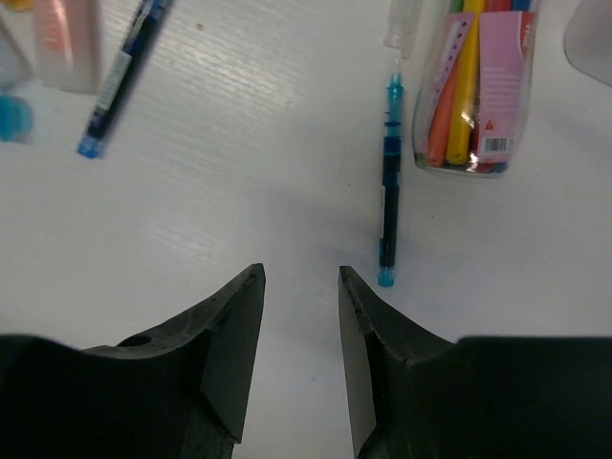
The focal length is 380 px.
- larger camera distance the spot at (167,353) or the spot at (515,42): the spot at (515,42)
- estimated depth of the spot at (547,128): 8 in
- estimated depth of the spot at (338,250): 9 in
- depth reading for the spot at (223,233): 8 in
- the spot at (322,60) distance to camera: 7 in
